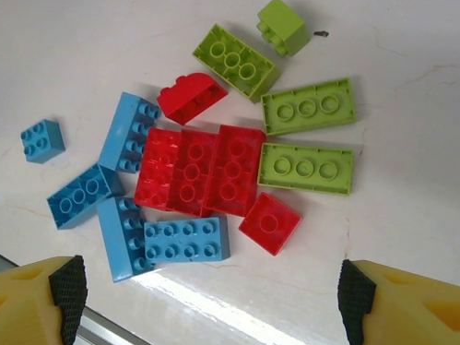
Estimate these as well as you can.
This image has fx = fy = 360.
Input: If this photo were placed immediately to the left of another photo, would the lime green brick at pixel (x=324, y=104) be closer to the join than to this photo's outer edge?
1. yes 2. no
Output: 1
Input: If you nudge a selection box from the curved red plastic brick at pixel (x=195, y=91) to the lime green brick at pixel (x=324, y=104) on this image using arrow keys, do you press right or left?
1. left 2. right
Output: 2
